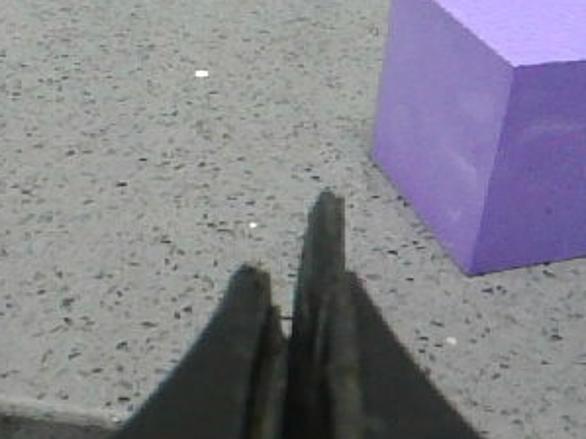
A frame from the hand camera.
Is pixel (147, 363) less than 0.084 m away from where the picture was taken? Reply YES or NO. NO
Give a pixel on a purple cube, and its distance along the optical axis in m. (539, 108), 0.220 m
